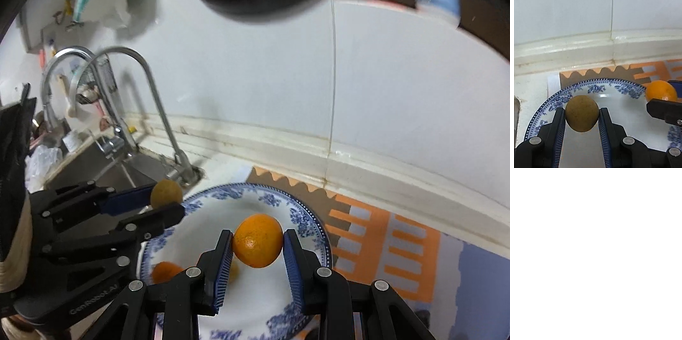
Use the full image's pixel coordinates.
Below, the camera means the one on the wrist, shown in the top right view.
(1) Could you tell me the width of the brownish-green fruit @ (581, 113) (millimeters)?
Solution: 26 millimeters
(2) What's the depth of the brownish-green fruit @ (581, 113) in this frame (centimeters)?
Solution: 10.8 centimeters
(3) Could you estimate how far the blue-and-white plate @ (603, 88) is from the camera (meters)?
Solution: 0.245 meters
